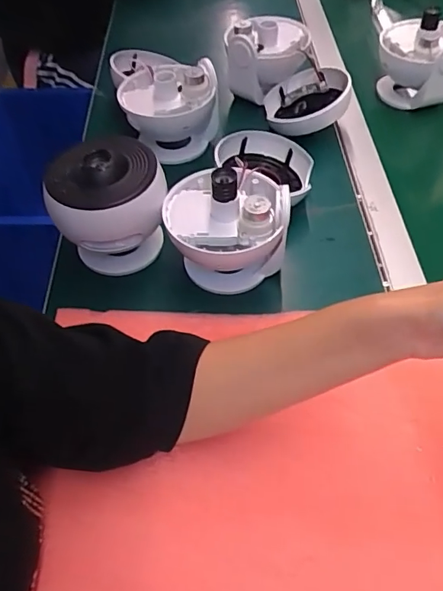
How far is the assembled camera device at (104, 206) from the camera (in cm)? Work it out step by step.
Edges: (112, 136), (112, 276)
Actual size ~ 14.2 cm
Apparent size = 276 - 136 = 140 px
Focal length ~ 470 px
Depth = focal length * actual size / apparent size = 470 * 14.2 / 140 = 47.7 cm
